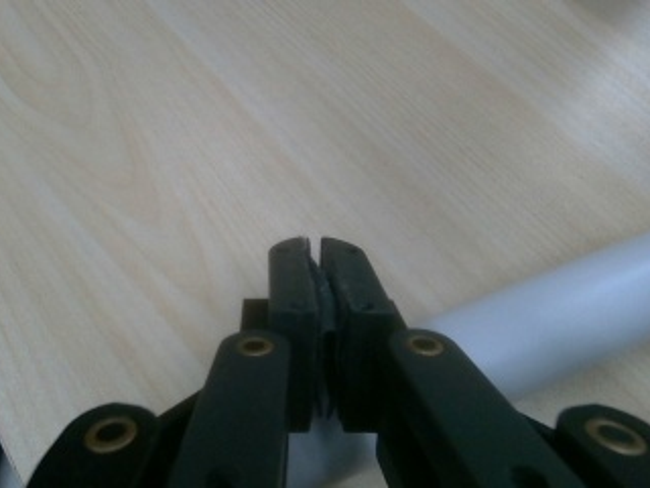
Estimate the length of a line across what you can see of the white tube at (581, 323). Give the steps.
Physical size ≈ 2.4 cm
Edge pixels: (559, 268), (596, 358)
Size in the image = √((596 - 559)² + (358 - 268)²) = 97 px
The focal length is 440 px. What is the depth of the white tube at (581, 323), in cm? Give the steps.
Distance = focal length · physical size / size in the image = 440 · 2.4 / 97 = 10.9 cm
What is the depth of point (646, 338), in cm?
11.6
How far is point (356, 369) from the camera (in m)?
0.075
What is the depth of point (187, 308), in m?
0.124
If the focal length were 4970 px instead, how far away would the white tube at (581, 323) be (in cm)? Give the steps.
Distance = focal length · physical size / size in the image = 4970 · 2.4 / 97 = 123.0 cm
